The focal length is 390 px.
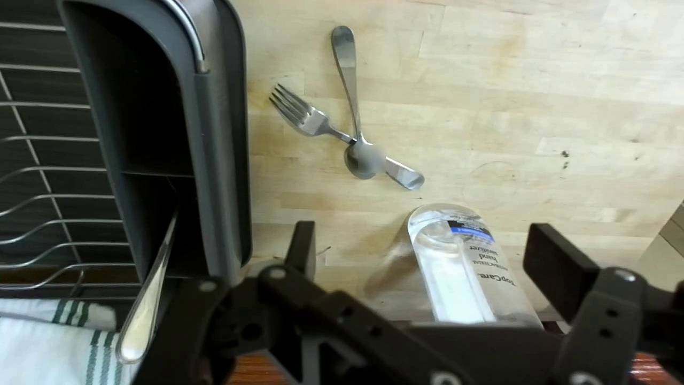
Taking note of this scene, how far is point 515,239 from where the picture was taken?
0.52 metres

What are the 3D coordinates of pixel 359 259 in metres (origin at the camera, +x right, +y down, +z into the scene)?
(0.020, 0.085, 0.517)

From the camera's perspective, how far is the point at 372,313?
0.302ft

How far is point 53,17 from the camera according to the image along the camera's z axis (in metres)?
0.28

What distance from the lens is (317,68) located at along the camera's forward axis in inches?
14.40

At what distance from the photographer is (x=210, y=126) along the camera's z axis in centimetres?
25.4

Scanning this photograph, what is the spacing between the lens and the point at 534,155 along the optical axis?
44.2 centimetres

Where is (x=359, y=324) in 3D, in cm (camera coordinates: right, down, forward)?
(0.3, 2.9, 8.7)

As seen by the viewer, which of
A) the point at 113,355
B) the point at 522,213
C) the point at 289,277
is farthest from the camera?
the point at 522,213

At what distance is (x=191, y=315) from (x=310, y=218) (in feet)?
1.24

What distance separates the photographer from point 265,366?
396mm

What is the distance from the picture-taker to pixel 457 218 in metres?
0.44

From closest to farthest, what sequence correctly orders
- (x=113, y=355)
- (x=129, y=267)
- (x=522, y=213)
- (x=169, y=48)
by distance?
1. (x=169, y=48)
2. (x=113, y=355)
3. (x=129, y=267)
4. (x=522, y=213)

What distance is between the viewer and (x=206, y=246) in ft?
0.91

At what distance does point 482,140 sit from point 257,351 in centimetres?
37.1

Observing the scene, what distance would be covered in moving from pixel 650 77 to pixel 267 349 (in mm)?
464

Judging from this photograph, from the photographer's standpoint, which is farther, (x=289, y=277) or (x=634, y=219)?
(x=634, y=219)

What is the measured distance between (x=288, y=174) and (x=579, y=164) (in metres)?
0.34

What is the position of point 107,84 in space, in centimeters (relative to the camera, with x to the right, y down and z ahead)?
(-13.4, -6.2, 22.2)

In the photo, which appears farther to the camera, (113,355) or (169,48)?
(113,355)

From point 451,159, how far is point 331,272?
21.9cm

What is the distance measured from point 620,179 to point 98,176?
0.57m

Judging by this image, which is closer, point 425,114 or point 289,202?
point 425,114
